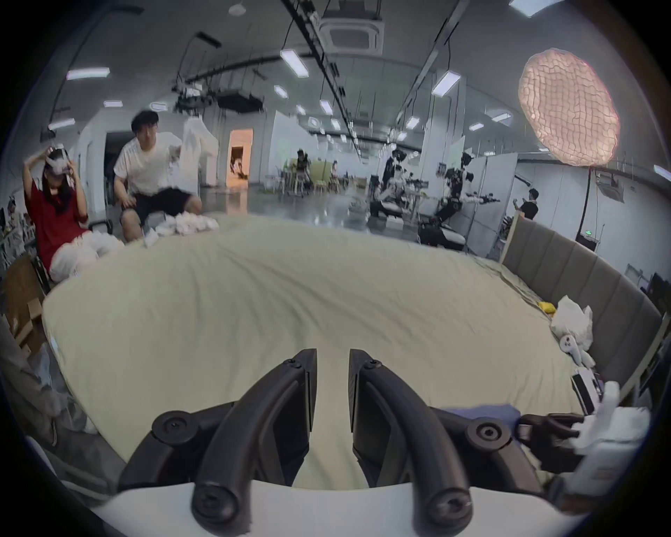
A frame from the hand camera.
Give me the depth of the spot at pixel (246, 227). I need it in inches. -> approx. 32.1 in
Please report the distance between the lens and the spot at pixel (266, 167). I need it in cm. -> approx. 585.4 cm
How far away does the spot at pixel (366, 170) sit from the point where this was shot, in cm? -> approx. 627.0 cm
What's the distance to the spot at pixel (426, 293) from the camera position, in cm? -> approx. 54.5 cm
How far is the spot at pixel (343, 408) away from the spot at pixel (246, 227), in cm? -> approx. 80.9 cm
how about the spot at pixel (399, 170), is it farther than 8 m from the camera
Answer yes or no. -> no
